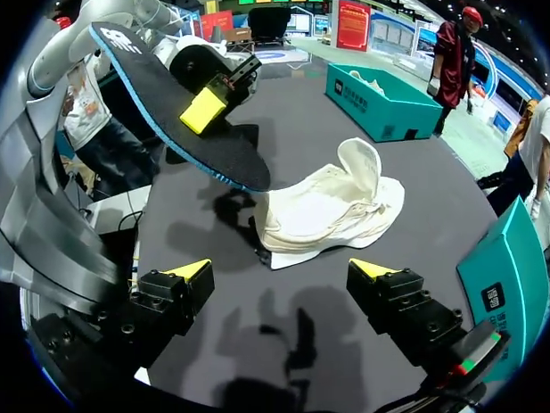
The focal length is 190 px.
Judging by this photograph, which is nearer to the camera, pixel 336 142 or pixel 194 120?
pixel 194 120

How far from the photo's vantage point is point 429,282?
0.785 ft

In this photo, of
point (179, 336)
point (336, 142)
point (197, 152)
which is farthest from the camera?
point (336, 142)

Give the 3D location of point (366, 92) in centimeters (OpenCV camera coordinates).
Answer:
(26.3, -32.4, 42.2)

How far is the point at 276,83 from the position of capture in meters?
0.761

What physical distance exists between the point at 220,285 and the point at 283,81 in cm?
89.4

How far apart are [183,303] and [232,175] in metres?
0.098

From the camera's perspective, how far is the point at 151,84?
100mm

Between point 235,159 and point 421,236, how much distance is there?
37.1 centimetres

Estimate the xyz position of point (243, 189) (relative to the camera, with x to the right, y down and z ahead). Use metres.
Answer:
(-0.025, -0.013, 0.148)

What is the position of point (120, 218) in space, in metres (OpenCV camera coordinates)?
(-0.660, 0.065, 0.609)

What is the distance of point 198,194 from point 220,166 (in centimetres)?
27.7

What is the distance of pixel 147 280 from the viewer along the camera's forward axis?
6.5 cm

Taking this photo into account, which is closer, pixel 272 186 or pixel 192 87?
pixel 192 87

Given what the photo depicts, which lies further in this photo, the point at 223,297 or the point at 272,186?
the point at 272,186

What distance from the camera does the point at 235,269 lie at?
28.9 centimetres

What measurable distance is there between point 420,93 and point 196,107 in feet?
2.474

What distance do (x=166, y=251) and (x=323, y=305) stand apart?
287mm

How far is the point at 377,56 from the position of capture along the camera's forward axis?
412.8 centimetres

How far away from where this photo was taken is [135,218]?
60.6cm

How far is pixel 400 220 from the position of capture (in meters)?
0.321

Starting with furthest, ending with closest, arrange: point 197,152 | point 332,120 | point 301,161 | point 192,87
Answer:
point 332,120
point 301,161
point 192,87
point 197,152

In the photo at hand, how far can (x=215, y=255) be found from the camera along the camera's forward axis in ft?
0.998
